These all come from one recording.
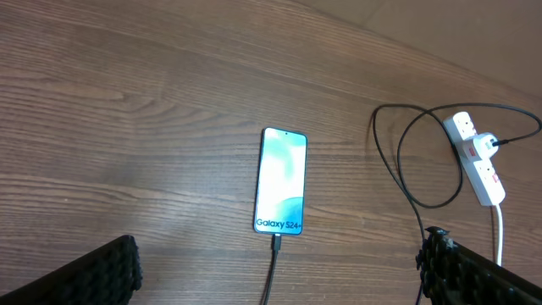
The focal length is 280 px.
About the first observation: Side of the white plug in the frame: right.
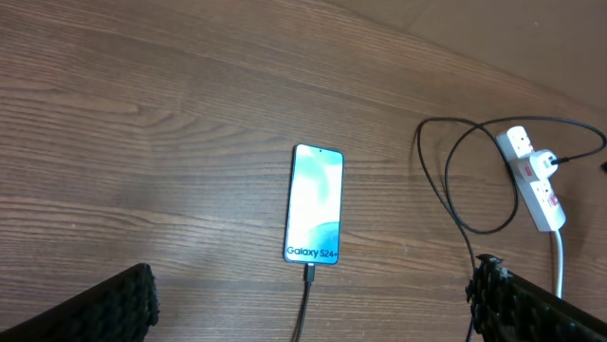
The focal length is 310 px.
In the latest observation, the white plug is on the right.
